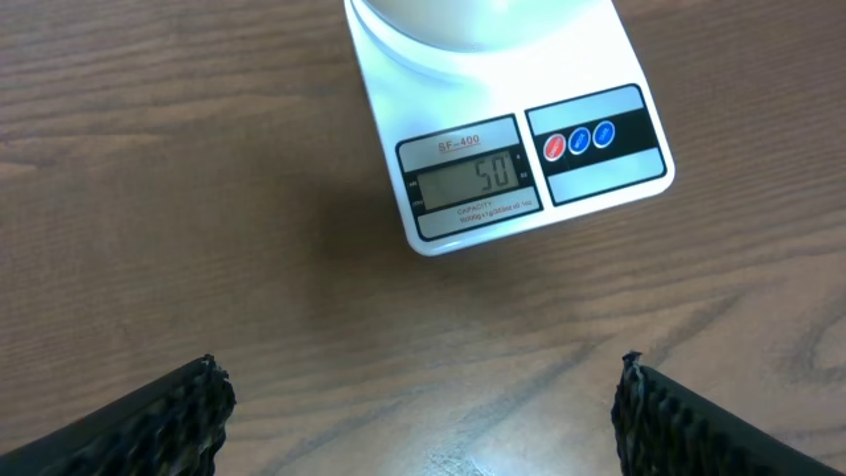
> Work out the camera-relative left/right, up/down and forward/back move that takes the grey display at pixel (483, 176) to the spot where the scale at pixel (521, 132) is. Use cm. Positive means right and down and forward. Return JSON.
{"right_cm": 2.1, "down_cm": -2.4, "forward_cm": 0.4}
> With the gripper fingers opening to 5 cm, is the grey display narrow enough to fit between them? Return JSON.
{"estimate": true}
